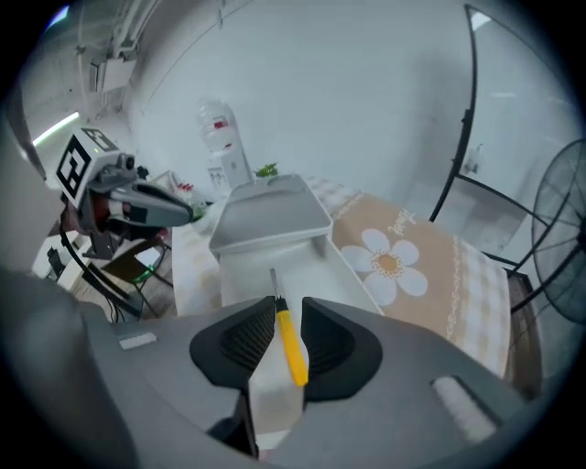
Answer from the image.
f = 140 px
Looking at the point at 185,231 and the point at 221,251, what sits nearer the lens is the point at 221,251.
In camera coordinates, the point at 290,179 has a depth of 13.9 inches.
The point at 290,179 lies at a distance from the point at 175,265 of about 14.9 inches.
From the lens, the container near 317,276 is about 8.7 inches away.
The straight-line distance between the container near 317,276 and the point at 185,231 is 16.9 inches.
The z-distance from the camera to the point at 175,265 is 11.5 inches.
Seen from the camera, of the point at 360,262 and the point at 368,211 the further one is the point at 368,211.
